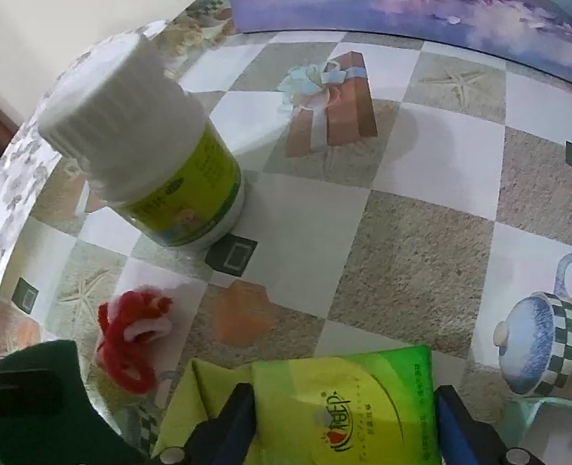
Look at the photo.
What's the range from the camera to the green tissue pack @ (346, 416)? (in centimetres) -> 9.4 centimetres
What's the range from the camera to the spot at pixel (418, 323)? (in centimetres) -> 12.4 centimetres
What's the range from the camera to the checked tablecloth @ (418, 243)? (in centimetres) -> 14.0 centimetres
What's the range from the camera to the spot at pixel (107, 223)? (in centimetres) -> 20.3 centimetres
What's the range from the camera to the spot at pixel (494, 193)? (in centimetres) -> 14.0 centimetres
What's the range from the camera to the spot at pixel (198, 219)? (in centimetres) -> 14.5 centimetres
